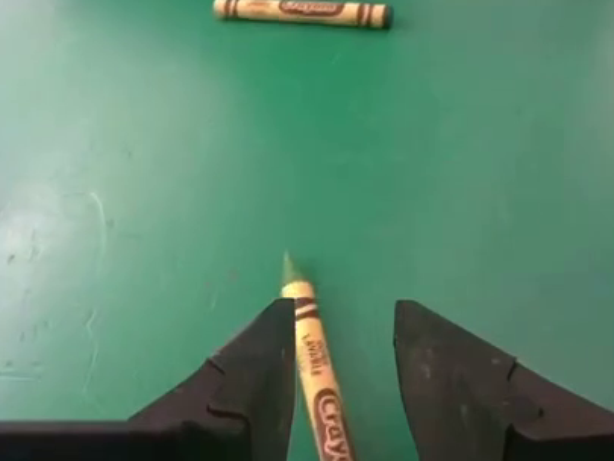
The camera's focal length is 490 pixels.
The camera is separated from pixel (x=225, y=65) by 20.4 centimetres.
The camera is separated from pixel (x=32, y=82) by 22.0 centimetres.
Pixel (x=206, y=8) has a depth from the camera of 22.8 centimetres.
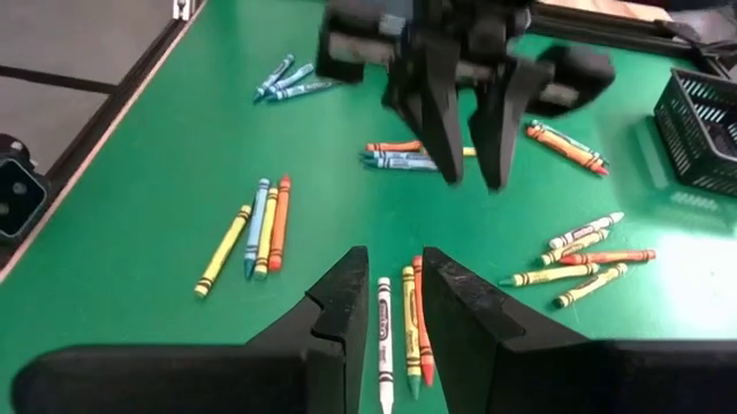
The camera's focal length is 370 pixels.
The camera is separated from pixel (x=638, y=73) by 52.8 centimetres.
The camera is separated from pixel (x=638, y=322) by 28.8 centimetres.
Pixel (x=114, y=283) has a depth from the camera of 25.5 centimetres.
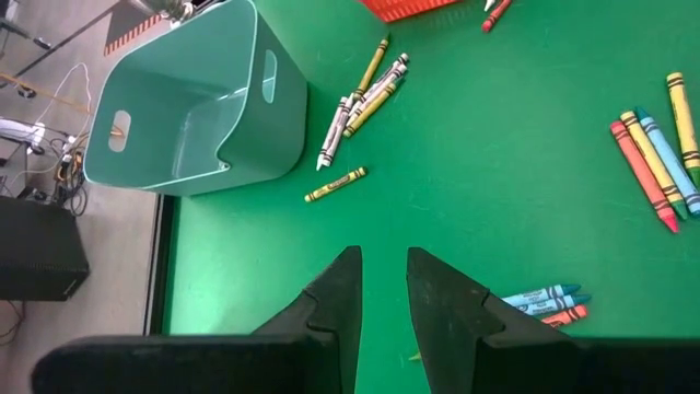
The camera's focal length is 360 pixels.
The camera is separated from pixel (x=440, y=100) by 36.5 centimetres.
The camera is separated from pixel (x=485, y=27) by 36.0 centimetres.
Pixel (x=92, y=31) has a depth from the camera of 314.5 centimetres.
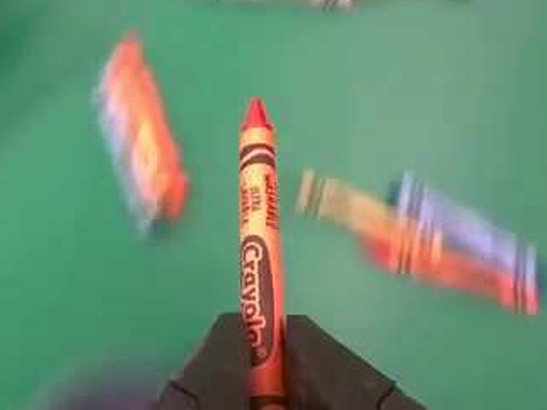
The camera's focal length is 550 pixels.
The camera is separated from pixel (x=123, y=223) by 28.0 centimetres.
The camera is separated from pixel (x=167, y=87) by 29.3 centimetres.
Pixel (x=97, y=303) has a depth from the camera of 27.2 centimetres.
